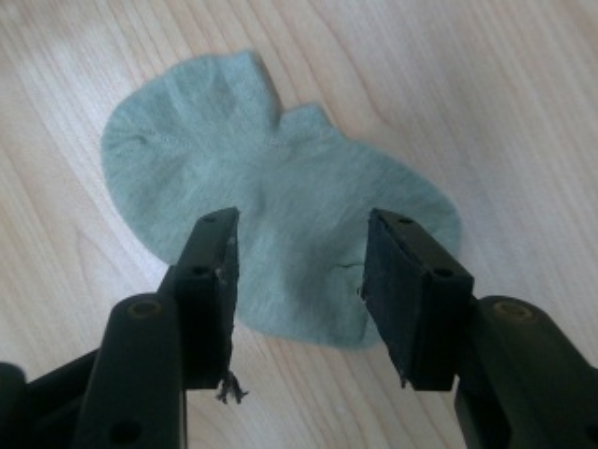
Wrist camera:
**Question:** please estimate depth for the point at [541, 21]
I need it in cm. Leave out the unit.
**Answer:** 15.8

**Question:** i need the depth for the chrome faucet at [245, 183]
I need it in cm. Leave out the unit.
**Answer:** Not visible.

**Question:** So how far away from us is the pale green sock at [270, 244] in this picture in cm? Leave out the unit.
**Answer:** 16.0

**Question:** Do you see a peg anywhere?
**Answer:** No.

